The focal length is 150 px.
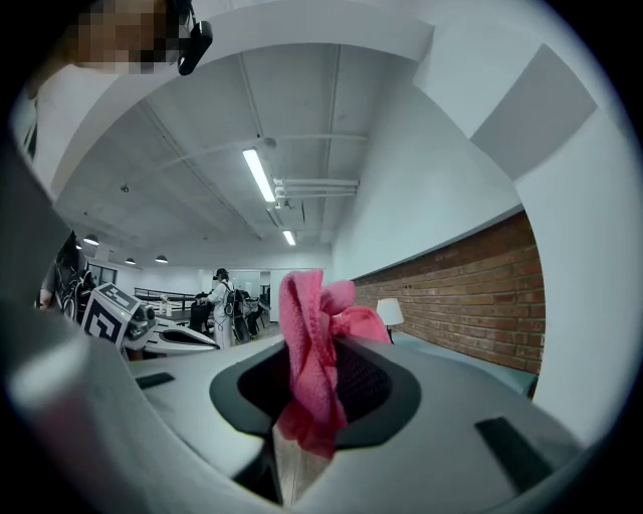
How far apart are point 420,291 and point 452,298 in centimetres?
32.1

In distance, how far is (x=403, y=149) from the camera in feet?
3.035

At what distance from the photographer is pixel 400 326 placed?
51.05 inches

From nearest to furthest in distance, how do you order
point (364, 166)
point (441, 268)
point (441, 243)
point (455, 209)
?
point (455, 209), point (441, 243), point (441, 268), point (364, 166)

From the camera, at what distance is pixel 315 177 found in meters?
2.490

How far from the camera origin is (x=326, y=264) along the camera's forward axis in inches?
200.10

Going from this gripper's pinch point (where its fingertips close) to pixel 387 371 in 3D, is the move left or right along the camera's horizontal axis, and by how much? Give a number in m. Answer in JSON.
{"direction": "right", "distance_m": 0.036}

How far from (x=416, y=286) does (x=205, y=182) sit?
3494 mm

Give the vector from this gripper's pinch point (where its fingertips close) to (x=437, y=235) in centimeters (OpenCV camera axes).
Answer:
(66.7, -16.9, 61.8)

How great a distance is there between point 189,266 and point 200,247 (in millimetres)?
768

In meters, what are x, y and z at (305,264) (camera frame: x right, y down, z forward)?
(-0.482, 0.287, 5.028)

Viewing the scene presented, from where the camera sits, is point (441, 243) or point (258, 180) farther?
point (258, 180)

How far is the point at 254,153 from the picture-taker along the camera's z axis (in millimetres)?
1520

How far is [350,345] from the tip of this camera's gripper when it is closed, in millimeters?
34

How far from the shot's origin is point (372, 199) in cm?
163.1

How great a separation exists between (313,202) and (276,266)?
2651 mm

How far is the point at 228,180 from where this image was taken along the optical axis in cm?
236.8

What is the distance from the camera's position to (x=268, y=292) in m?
4.888

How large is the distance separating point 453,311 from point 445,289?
0.149 metres

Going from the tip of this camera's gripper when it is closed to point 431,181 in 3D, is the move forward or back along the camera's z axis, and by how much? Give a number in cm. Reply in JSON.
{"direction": "forward", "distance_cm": 61.0}

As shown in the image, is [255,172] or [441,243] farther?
[255,172]

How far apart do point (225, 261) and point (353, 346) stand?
5.533 metres

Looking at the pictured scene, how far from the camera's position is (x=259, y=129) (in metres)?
1.480

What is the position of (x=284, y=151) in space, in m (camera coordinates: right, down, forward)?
(-0.513, -1.522, 1.906)

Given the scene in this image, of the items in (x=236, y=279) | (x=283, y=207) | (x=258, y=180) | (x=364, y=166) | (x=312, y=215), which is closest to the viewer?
(x=364, y=166)

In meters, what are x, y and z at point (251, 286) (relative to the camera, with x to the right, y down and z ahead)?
(-2.327, 1.041, 4.822)
